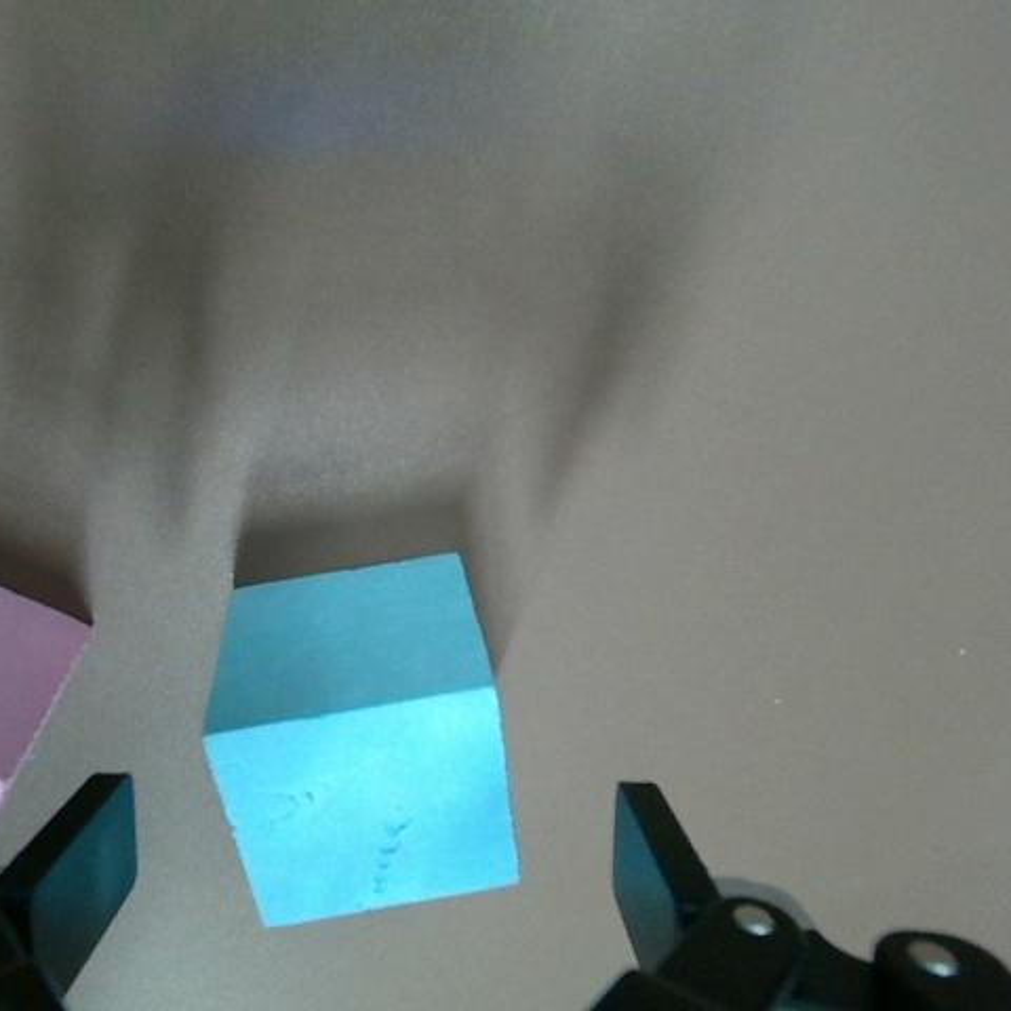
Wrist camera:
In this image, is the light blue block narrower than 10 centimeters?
yep
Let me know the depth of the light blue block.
16.5 centimeters
